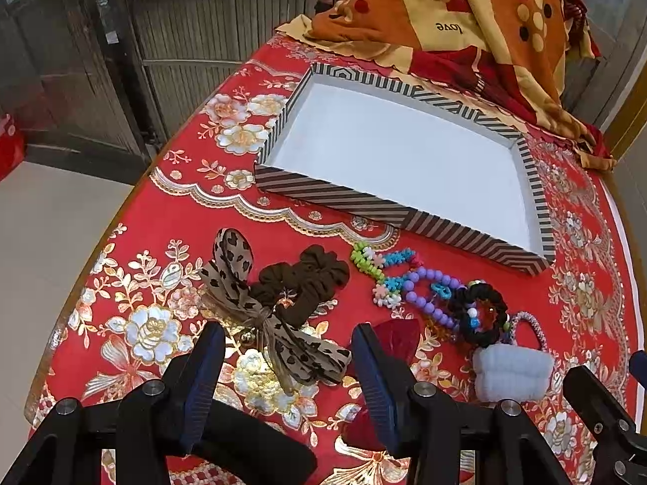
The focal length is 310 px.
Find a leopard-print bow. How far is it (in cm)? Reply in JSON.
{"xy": [297, 355], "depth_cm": 21.6}
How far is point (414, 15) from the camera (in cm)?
41.4
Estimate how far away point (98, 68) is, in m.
0.83
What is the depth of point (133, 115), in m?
1.11
